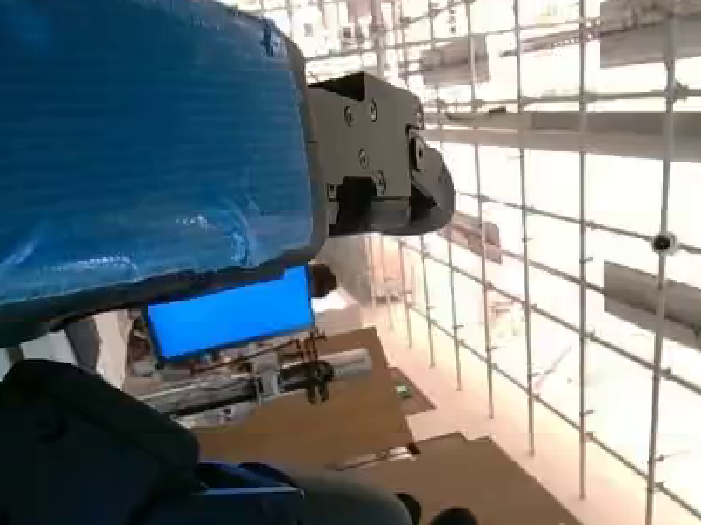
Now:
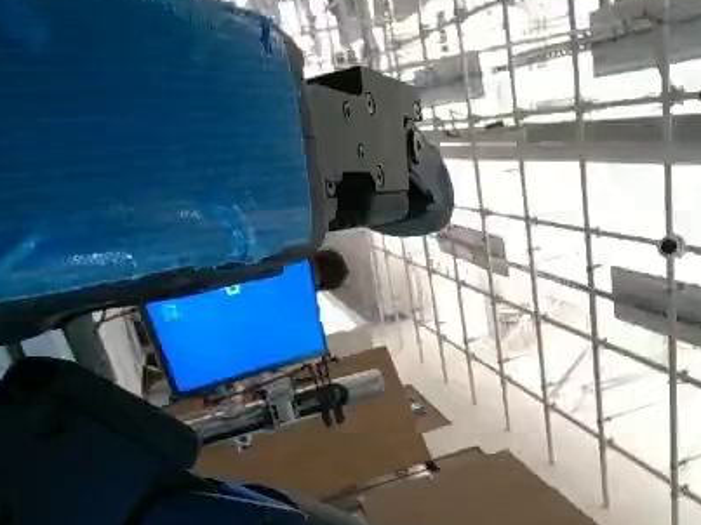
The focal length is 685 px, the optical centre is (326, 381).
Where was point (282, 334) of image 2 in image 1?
[271, 308]
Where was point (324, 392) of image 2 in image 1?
[310, 368]
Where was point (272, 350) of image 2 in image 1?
[259, 322]
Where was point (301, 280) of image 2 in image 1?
hidden
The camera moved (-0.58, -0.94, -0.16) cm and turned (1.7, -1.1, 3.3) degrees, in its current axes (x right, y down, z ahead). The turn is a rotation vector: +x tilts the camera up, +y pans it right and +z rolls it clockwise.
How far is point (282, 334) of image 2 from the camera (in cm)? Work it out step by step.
In image 1: (271, 308)
Lens distortion: small
Without the rotation = (271, 308) rotated by (-1.7, 1.1, -3.3) degrees = (281, 331)
Parallax in y = 331 − 334 = -3 px, too small to triangulate
Estimated depth ≈ 135.1 cm
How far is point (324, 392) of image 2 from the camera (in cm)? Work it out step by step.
In image 1: (310, 368)
Lens distortion: small
Without the rotation = (310, 368) rotated by (-1.7, 1.1, -3.3) degrees = (323, 389)
Parallax in y = 389 − 392 = -3 px, too small to triangulate
Estimated depth ≈ 268.8 cm
